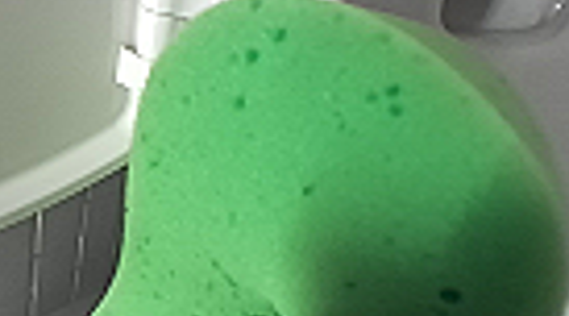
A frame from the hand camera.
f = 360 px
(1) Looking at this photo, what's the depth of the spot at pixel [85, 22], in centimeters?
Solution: 15.9
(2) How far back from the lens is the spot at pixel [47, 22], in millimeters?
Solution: 151
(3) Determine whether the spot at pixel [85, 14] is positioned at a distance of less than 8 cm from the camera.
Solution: no
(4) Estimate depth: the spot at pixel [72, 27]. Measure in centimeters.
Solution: 15.7
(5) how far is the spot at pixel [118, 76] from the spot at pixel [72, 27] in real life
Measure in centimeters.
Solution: 3.0
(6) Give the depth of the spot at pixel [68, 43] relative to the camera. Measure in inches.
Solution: 6.2
